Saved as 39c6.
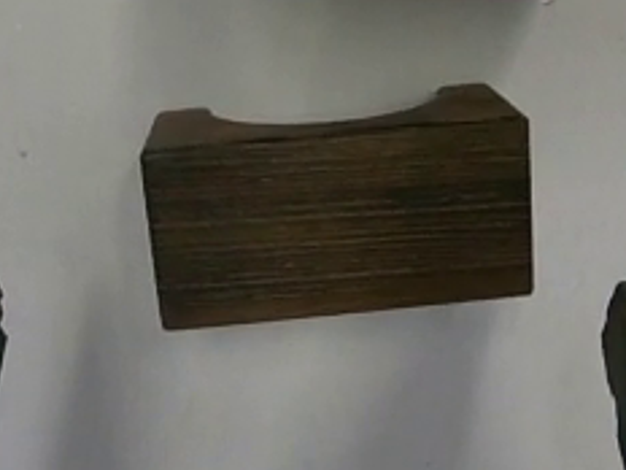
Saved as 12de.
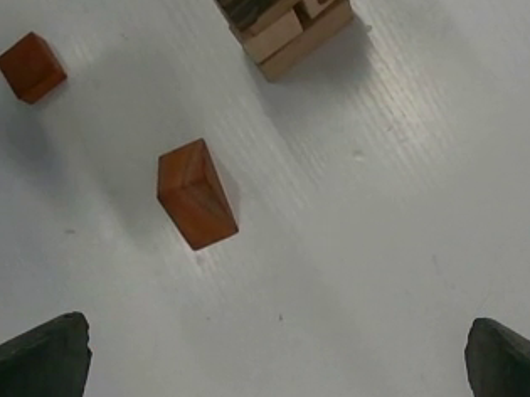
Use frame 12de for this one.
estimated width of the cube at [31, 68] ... 33 millimetres.
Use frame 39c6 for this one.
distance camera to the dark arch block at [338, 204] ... 164 millimetres.
